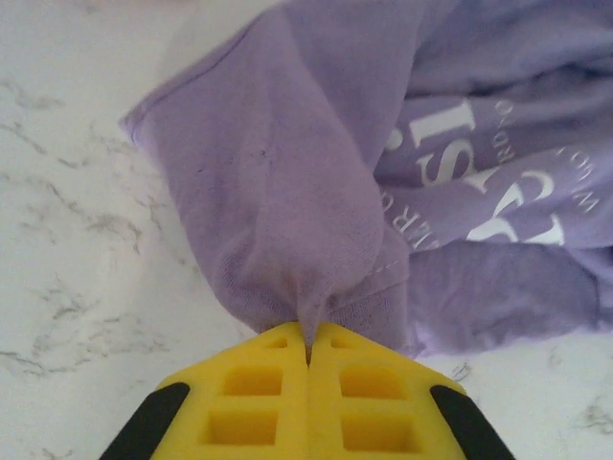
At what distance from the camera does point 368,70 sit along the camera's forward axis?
0.165 meters

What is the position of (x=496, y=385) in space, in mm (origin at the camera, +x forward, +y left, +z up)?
(201, -104, -85)

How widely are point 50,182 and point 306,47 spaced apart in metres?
0.132

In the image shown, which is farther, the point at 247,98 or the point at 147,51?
the point at 147,51

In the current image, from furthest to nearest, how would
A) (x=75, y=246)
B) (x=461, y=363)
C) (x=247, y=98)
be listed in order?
(x=461, y=363) > (x=75, y=246) > (x=247, y=98)

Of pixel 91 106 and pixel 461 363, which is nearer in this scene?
pixel 91 106

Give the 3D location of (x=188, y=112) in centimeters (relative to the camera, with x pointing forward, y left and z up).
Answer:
(16.0, 5.0, 4.9)

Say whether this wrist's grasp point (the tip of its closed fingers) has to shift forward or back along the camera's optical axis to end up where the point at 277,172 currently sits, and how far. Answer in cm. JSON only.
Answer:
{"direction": "forward", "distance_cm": 2.9}

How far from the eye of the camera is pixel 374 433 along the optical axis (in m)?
0.061

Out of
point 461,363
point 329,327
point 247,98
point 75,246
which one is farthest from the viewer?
point 461,363

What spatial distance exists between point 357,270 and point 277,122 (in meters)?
0.062

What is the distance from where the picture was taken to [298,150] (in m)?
0.127

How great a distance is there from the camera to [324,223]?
112 millimetres

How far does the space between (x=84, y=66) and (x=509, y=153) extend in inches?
8.47

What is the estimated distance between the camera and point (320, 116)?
0.133 m

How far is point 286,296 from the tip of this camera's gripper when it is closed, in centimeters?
1.8

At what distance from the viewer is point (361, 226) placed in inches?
4.40

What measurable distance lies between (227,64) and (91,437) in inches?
6.87

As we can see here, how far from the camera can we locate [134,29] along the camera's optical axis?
0.186 metres

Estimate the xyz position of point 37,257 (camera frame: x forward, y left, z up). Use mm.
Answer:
(167, 120, -13)

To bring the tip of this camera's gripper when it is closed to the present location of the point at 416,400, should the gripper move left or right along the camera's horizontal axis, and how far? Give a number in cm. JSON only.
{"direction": "right", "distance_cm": 1.7}

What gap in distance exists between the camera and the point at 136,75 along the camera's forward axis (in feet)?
0.602

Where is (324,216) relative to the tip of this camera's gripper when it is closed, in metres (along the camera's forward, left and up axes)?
(0.018, -0.005, 0.033)

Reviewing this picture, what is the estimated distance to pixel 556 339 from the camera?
0.211m

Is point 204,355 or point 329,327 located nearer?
point 329,327

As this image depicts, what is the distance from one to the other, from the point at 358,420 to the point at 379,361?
15 millimetres

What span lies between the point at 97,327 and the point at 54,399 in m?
0.034
